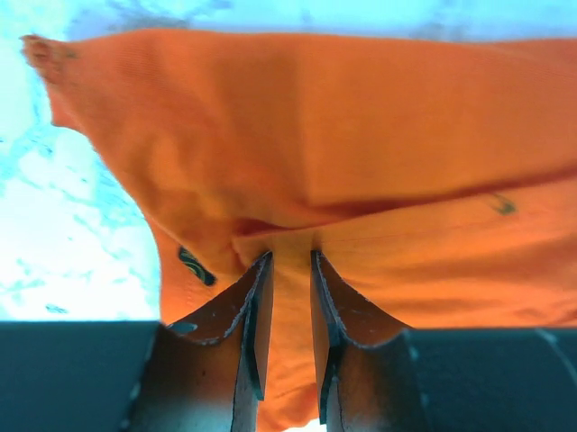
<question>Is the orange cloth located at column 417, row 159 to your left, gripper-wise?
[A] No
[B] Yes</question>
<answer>A</answer>
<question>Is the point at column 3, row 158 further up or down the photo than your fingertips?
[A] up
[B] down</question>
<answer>A</answer>
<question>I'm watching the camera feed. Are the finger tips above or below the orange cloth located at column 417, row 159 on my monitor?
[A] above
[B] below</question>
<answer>B</answer>
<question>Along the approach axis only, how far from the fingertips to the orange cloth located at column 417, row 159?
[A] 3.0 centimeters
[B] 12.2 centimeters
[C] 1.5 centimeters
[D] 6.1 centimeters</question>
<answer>C</answer>
